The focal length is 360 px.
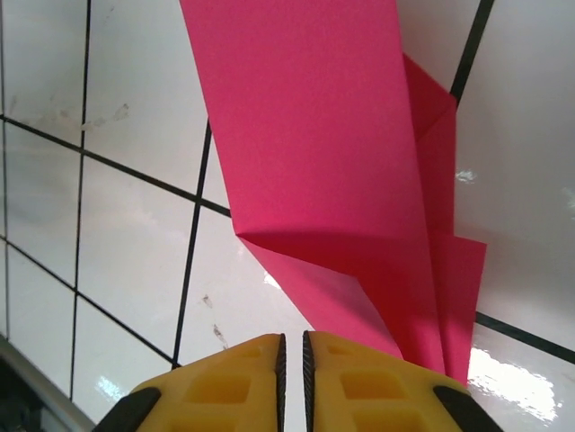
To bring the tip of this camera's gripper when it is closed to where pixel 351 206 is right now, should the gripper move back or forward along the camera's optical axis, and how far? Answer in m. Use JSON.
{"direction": "forward", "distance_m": 0.029}

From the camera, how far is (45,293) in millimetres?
273

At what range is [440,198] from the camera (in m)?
0.12

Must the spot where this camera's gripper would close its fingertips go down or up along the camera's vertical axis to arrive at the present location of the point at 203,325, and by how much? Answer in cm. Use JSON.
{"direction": "down", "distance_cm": 2.2}

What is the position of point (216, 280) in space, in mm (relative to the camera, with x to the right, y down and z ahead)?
(-35, 30, 179)

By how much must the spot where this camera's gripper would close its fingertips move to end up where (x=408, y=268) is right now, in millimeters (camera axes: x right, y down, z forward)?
(37, -19, 20)

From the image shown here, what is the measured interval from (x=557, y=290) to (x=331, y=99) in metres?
0.09

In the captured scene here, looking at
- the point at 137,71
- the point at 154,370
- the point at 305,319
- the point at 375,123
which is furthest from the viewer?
the point at 154,370

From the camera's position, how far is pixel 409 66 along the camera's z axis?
0.12 meters

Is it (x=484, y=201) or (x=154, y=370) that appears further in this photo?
(x=154, y=370)

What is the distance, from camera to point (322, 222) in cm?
13.2

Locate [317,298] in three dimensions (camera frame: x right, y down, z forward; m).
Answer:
(0.012, 0.030, 0.137)

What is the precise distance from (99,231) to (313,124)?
0.554ft

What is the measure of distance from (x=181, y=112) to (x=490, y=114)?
13.3 cm

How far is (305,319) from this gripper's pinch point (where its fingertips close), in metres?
0.06

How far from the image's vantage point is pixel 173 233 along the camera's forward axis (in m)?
0.19

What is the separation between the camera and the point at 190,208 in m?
0.18

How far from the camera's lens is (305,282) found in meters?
0.14

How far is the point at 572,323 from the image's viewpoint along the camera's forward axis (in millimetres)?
108

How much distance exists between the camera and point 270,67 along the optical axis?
0.13m

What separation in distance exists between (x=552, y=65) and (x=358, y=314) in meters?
0.10

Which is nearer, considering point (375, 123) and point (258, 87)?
point (375, 123)

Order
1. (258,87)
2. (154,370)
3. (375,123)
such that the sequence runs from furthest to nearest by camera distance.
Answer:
(154,370) → (258,87) → (375,123)

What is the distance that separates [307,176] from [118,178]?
13.1 centimetres

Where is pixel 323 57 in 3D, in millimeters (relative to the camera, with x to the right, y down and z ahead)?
(12, -51, 112)

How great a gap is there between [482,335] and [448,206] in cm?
4.6

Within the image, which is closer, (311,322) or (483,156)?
(483,156)
